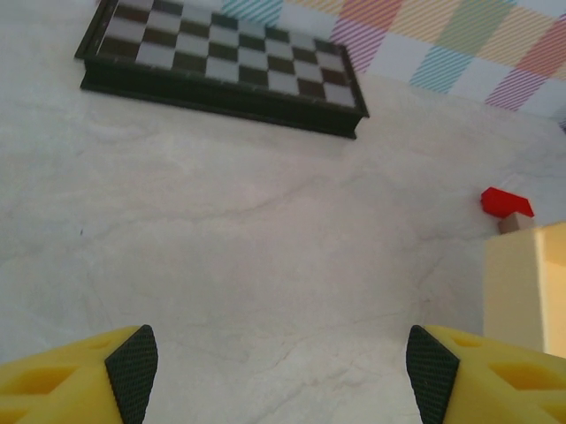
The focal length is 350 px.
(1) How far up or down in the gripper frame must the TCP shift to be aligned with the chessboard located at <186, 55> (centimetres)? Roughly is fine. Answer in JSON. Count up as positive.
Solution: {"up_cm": 6}
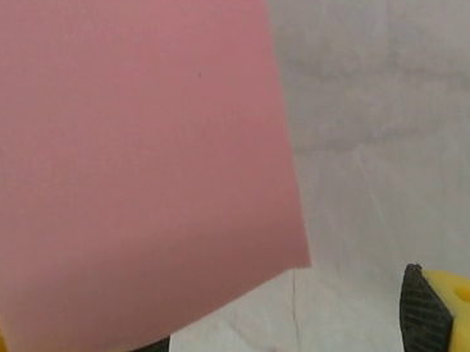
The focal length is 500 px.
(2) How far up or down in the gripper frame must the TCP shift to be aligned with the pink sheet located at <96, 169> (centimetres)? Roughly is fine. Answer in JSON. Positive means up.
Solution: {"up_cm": 4}
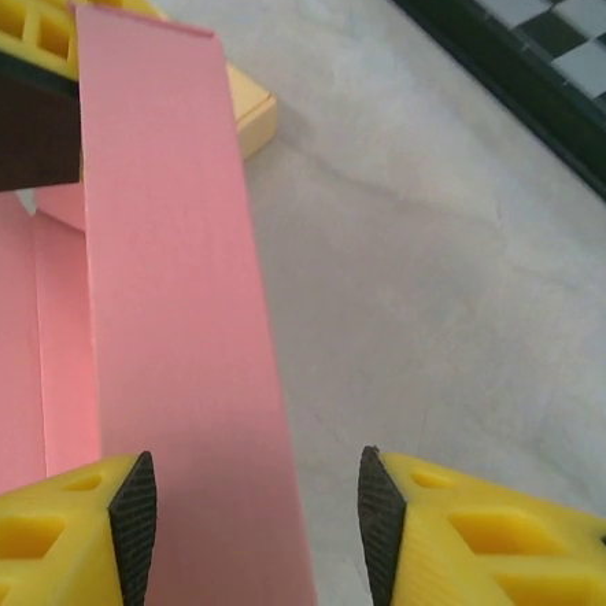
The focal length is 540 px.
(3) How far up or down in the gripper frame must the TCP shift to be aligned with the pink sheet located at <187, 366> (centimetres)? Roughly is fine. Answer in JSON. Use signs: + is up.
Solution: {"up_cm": 1}
